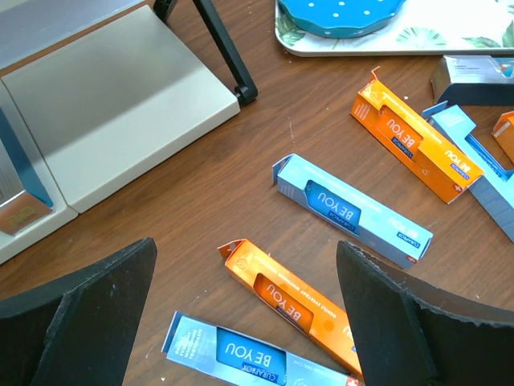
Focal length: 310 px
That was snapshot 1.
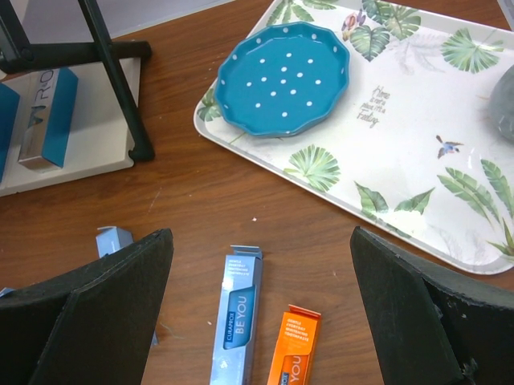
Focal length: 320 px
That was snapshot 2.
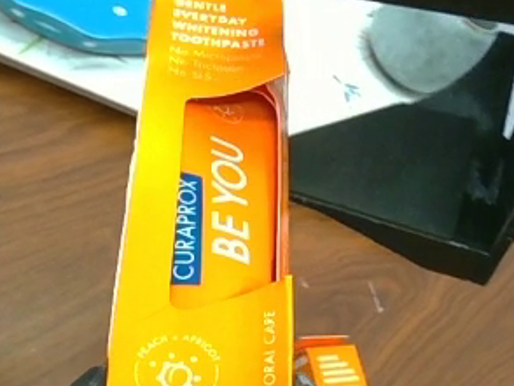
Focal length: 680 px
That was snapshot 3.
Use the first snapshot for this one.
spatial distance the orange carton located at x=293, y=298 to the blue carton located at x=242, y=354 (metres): 0.065
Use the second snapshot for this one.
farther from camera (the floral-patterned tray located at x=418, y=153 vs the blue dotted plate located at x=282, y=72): blue dotted plate
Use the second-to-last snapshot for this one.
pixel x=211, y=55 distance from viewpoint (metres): 0.532
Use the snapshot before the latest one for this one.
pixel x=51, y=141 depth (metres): 0.483
